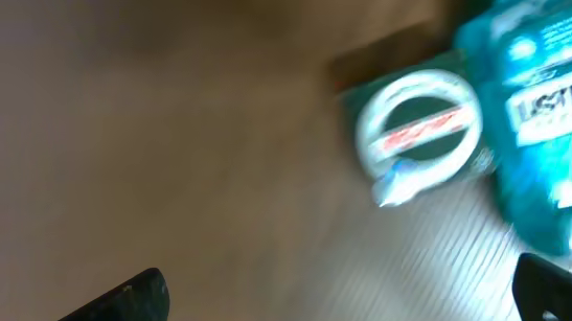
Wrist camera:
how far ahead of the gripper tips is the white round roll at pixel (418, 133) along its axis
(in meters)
The white round roll at pixel (418, 133): 0.10 meters.
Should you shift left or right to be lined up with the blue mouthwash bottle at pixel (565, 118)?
Hmm, right.
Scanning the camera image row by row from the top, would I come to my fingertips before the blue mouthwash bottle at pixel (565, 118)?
No.
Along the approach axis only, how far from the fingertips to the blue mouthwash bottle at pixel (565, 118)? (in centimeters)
9 centimeters from the fingertips.
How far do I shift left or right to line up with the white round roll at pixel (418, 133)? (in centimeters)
5 centimeters to the right to line up with the white round roll at pixel (418, 133).
